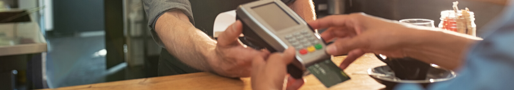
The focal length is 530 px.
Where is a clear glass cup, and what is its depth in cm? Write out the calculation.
Pixel: (419, 22)
Edges: (400, 20), (433, 23)
Span in the image = √((433 - 400)² + (23 - 20)²) = 33 px
Actual span ≈ 6.6 cm
Depth = focal length × actual span / span in the image = 530 × 6.6 / 33 = 106.0 cm
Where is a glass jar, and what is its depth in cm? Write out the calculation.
Pixel: (453, 22)
Edges: (440, 18), (476, 26)
Span in the image = √((476 - 440)² + (26 - 18)²) = 37 px
Actual span ≈ 7.9 cm
Depth = focal length × actual span / span in the image = 530 × 7.9 / 37 = 113.2 cm
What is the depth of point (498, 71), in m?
0.420
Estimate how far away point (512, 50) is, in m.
0.412
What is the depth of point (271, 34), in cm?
73.8
